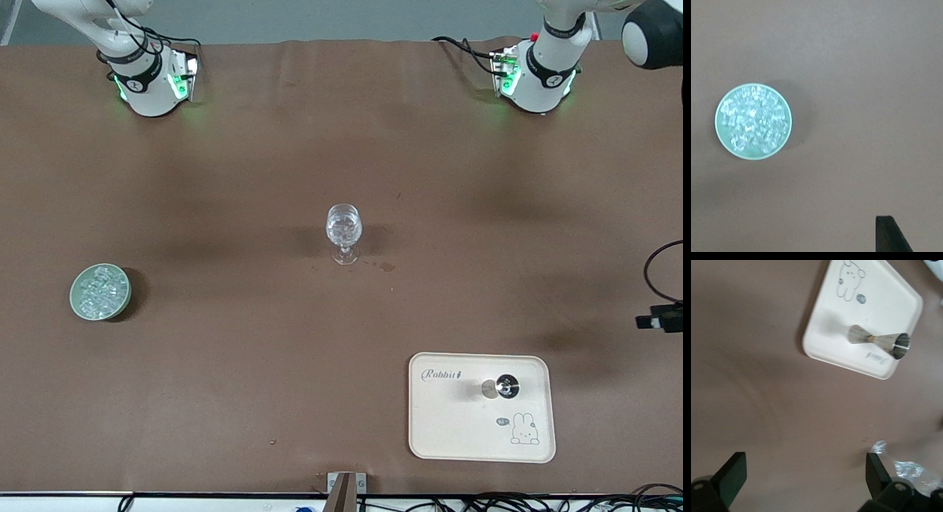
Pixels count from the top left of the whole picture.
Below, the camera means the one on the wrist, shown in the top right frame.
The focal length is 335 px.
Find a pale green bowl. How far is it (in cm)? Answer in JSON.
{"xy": [754, 121], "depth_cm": 61.1}
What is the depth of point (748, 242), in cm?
65.5
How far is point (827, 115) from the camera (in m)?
0.645
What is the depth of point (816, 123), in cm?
64.4
